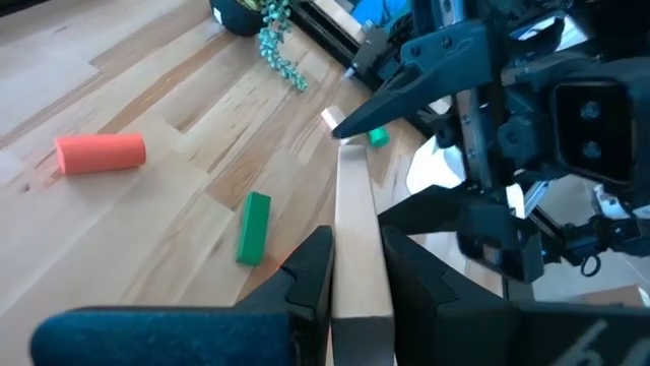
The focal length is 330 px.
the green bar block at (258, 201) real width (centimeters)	2.5
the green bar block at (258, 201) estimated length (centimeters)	7.6
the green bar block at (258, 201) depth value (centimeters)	35.3
